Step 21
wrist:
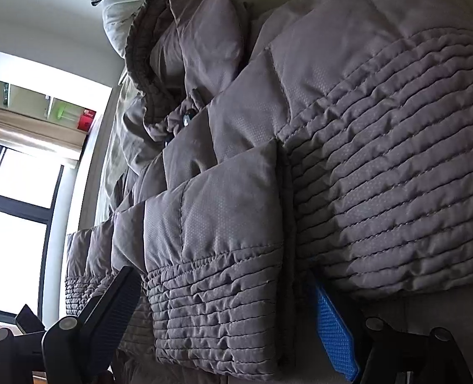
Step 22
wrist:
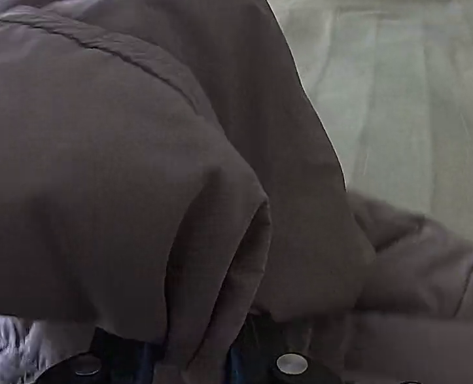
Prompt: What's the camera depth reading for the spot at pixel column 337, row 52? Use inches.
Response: 19.4 inches

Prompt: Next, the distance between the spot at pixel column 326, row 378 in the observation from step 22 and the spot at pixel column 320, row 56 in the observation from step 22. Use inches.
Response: 19.0 inches

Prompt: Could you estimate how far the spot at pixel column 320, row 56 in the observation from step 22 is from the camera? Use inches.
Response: 19.6 inches

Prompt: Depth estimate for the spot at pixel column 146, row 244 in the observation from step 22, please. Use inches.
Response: 2.9 inches

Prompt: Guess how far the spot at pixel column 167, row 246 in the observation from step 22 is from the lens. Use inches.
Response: 3.0 inches

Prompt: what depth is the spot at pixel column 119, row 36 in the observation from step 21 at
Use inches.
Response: 26.9 inches

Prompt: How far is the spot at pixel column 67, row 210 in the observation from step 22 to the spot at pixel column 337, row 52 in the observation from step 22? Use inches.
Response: 19.3 inches

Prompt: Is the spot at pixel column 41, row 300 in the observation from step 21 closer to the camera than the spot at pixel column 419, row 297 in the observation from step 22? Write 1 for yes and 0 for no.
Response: 0

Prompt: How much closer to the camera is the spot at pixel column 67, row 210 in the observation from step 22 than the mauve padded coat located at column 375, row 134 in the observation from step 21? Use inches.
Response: 1.3 inches

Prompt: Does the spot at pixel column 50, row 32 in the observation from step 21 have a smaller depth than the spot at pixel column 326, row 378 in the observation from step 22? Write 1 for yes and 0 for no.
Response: 0

